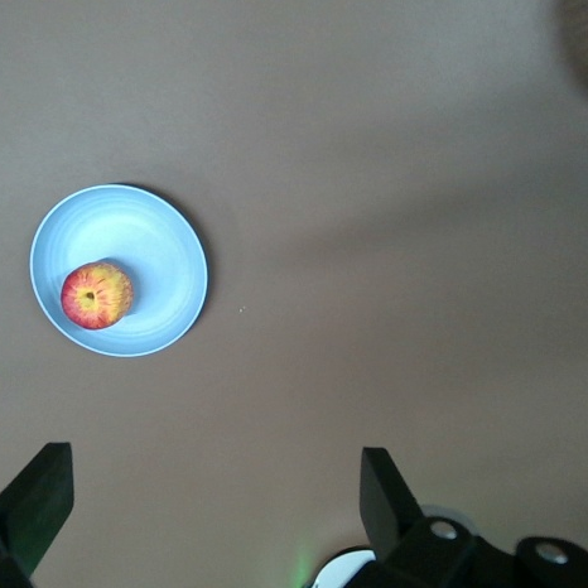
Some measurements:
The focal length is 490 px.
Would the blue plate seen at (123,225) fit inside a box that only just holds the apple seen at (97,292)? no
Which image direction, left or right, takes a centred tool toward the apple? left
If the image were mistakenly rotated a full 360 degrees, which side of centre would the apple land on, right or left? left
